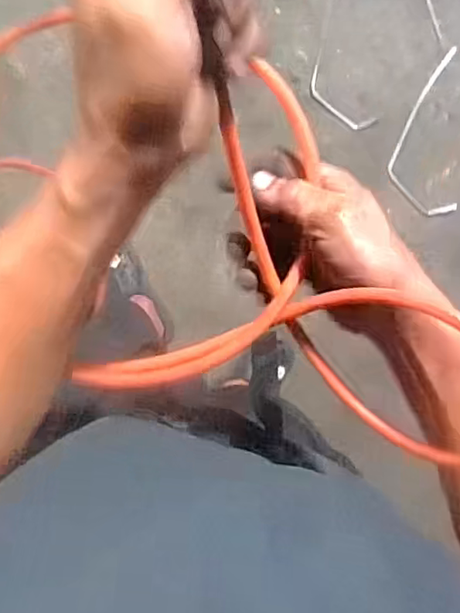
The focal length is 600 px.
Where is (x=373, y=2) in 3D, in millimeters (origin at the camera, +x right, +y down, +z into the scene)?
(312, -667, 1237)

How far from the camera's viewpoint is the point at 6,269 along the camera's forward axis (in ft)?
0.837

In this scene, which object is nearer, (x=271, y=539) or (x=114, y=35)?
(x=114, y=35)

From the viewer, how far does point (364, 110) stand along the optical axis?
1.268 meters

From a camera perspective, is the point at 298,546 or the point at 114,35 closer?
the point at 114,35

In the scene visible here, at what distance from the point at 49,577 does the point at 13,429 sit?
65 millimetres

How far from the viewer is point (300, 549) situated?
34.0 cm

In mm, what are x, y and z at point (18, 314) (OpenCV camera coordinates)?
(-94, 2, 261)

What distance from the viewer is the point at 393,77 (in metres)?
1.265

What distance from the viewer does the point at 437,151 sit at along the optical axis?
129.4 centimetres

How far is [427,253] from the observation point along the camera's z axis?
1.343m

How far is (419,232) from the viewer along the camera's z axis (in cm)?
134.3

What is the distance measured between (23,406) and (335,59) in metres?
1.173

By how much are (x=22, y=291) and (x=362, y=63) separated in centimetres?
118.6

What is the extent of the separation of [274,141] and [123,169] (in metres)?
1.201

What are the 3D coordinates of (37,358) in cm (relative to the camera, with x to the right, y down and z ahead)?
(-8.9, 2.2, 27.7)

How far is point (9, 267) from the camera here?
0.255 meters

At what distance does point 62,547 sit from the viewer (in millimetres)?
294

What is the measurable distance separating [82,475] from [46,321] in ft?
0.408
